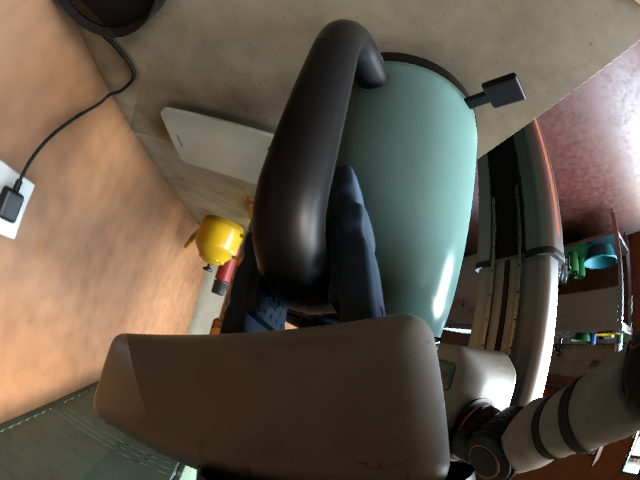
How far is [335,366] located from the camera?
0.161 ft

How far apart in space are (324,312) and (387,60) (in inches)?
6.84

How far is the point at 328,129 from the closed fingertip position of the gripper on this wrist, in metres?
0.057

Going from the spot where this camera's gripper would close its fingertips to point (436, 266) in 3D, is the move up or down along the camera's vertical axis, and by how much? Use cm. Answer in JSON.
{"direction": "down", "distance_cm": 4.3}

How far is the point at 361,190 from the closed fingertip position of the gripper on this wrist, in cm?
1.5

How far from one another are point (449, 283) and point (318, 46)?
0.463 feet

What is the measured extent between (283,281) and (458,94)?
182 mm

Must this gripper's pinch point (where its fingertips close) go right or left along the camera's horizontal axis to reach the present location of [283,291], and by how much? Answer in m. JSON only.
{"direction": "left", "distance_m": 0.020}

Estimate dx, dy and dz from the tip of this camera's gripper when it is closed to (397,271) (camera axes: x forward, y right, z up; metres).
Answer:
(-0.009, 0.031, -0.045)

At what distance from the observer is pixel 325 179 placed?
0.254ft

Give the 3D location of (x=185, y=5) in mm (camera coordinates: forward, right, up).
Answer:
(151, -132, 230)

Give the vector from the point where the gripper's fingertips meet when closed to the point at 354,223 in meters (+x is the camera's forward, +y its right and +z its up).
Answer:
(-0.041, 0.004, -0.023)

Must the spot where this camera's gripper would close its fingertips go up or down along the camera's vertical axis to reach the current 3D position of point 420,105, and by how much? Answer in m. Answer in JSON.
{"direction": "up", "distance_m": 0.057}

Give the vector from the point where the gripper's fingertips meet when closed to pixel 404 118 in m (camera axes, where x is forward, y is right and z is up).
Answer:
(0.004, 0.043, 0.045)

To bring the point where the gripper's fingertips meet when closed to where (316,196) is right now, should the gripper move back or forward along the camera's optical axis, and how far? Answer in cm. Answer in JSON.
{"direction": "back", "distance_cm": 5.9}

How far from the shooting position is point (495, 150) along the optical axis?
60.7 cm

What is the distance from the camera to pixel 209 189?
61.5 centimetres

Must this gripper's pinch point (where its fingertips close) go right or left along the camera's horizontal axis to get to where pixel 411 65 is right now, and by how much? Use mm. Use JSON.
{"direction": "right", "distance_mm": 58}

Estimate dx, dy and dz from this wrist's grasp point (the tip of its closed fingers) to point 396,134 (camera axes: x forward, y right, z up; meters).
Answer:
(0.003, 0.037, 0.033)

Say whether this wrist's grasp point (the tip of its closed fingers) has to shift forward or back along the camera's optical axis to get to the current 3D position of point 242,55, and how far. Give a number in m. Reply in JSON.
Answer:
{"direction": "forward", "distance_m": 0.081}
